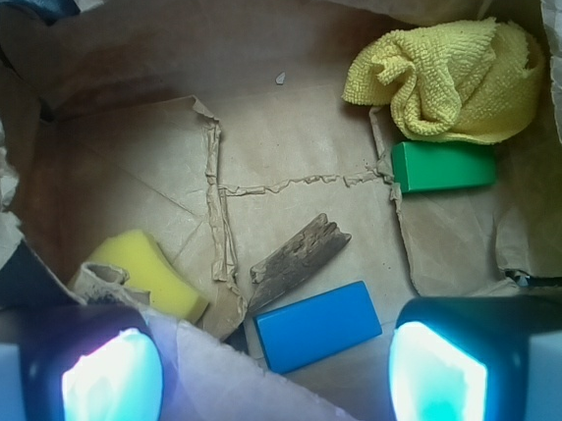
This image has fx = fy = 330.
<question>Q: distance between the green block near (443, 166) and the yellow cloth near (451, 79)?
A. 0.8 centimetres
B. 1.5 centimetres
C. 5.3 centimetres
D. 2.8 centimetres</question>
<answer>C. 5.3 centimetres</answer>
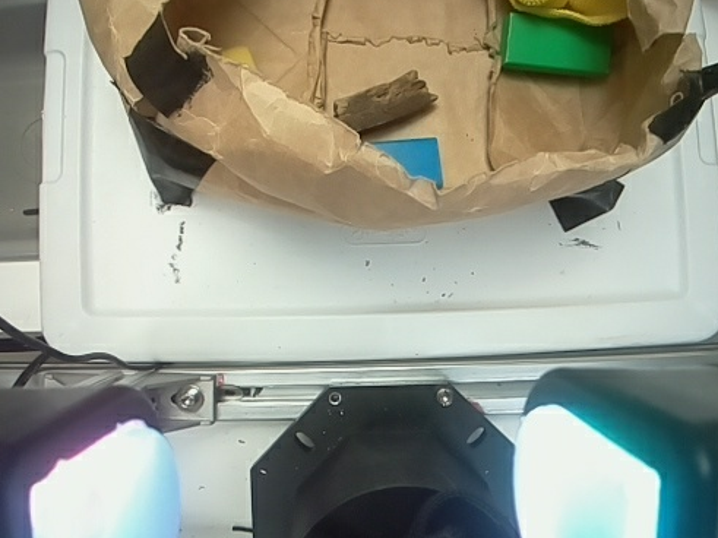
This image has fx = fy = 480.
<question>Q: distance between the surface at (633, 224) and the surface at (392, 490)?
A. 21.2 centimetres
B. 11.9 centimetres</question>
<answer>A. 21.2 centimetres</answer>
